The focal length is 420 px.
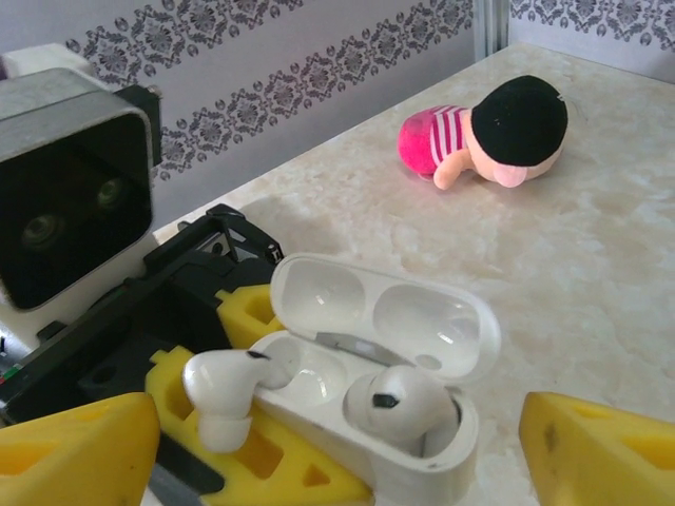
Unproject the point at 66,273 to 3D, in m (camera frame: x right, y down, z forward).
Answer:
(-0.066, 0.004, 0.100)

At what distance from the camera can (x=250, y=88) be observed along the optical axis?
58.8 cm

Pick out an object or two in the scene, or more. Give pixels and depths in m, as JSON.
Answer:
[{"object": "charging case", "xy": [423, 474], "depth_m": 0.077}]

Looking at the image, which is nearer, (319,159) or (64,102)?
(64,102)

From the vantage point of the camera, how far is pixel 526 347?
1.067 ft

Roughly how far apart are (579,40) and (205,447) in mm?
693

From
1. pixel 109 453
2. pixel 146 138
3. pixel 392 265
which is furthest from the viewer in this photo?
pixel 392 265

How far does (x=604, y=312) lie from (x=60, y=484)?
36.7 centimetres

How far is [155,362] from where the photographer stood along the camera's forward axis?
107 mm

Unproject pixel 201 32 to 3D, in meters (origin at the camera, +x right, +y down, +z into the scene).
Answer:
(-0.173, -0.287, 0.523)

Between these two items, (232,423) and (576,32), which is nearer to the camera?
(232,423)

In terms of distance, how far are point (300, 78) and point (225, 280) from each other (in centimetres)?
55.0

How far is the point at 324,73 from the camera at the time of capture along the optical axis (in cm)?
62.0

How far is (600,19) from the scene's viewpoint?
0.529m

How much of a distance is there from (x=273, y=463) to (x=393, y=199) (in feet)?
1.365

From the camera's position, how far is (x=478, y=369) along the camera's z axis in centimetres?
8.5

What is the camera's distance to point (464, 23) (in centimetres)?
67.1

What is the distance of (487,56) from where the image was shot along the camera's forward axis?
2.310ft
